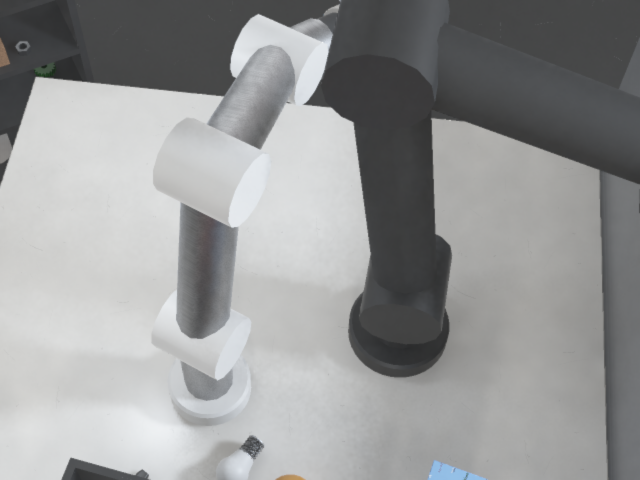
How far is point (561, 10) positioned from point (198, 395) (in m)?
1.66

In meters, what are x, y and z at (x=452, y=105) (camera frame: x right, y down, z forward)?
(0.125, -0.127, 1.013)

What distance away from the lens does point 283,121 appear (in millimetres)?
1701

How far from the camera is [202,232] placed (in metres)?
1.13

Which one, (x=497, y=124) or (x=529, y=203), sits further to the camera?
(x=529, y=203)

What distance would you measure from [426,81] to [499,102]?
0.09m

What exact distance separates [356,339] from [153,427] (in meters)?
0.30

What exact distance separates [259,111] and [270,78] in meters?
0.07

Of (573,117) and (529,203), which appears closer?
(573,117)

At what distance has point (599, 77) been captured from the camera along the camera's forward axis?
2555mm

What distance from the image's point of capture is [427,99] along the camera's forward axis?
3.219 ft

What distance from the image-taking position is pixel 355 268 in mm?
1564

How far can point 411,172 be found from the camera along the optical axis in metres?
1.12

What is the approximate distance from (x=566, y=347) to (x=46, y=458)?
0.72m

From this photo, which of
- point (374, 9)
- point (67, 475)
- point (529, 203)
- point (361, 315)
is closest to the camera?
point (374, 9)

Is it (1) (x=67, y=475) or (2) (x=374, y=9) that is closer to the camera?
(2) (x=374, y=9)

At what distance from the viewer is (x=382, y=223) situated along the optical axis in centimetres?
120.6

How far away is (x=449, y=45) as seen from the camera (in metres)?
0.99

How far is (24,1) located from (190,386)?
94.1 centimetres

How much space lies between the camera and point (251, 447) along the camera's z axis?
4.546 ft

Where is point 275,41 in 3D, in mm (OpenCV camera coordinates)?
(-54, -239, 1292)

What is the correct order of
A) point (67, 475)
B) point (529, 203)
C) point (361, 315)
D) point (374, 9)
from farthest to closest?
1. point (529, 203)
2. point (361, 315)
3. point (67, 475)
4. point (374, 9)

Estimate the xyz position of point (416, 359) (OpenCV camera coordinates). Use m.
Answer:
(0.130, 0.162, 1.451)
